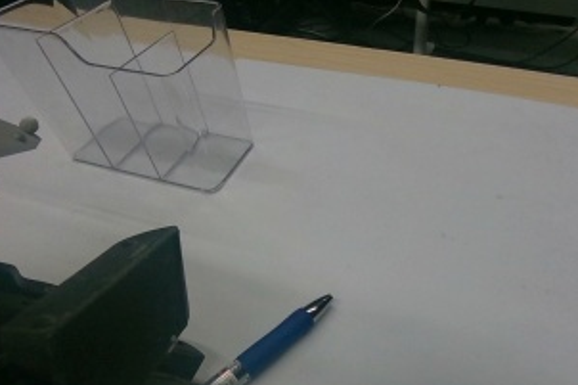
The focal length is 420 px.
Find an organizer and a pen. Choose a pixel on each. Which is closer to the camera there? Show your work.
Organizer: pixel (73, 58), depth ≈ 22.5 cm
Pen: pixel (272, 343), depth ≈ 19.2 cm
Compare the depths: 19.2 < 22.5
Closer to the camera: pen
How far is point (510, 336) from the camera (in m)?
0.20
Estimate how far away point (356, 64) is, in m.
0.43
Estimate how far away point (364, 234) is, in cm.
24.8
